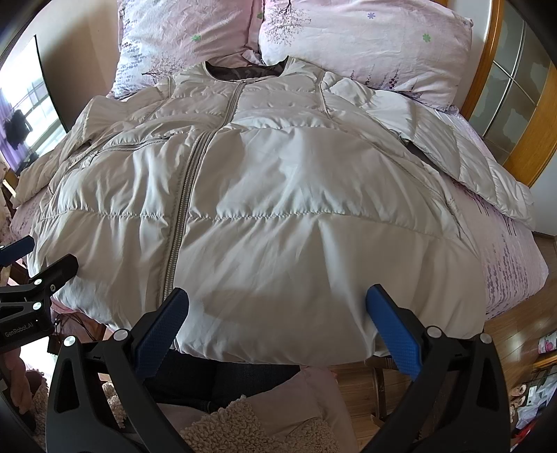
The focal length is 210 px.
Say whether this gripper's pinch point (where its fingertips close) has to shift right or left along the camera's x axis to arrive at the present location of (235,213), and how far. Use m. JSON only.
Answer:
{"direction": "left", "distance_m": 0.030}

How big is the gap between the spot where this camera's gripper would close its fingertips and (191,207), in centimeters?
8.4

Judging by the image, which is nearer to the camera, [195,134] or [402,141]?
[195,134]

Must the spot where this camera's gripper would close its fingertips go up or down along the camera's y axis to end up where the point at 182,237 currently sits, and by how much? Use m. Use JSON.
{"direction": "up", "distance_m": 0.029}

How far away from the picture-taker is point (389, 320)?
80mm

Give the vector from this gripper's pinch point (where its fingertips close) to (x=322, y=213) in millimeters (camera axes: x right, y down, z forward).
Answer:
(27, -44, 3)

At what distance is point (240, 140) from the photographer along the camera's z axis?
182 millimetres

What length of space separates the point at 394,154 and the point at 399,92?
14.80 inches

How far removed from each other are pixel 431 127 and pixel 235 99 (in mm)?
321

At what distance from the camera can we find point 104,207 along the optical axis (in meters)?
0.148

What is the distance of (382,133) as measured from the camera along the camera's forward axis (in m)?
0.221

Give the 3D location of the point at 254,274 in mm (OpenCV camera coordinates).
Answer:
(-13, 27, 117)

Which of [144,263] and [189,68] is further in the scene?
[189,68]

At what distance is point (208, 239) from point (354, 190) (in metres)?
0.105

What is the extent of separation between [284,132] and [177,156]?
0.097m

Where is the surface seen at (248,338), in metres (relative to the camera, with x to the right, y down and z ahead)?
(-0.016, 0.060, 0.103)

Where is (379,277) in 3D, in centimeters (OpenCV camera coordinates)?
(6.2, 3.1, 11.6)

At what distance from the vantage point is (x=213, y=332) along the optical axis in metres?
0.106

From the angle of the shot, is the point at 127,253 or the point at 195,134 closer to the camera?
the point at 127,253

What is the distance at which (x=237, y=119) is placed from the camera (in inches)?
8.79

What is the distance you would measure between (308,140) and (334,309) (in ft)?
0.423

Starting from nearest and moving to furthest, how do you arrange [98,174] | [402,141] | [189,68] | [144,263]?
1. [144,263]
2. [98,174]
3. [402,141]
4. [189,68]

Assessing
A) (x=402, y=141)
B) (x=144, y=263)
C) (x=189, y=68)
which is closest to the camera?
(x=144, y=263)

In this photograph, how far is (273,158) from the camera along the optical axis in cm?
16.4

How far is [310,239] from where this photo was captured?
124mm

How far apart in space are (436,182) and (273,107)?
22.7cm

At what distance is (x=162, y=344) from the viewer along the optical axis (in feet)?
0.243
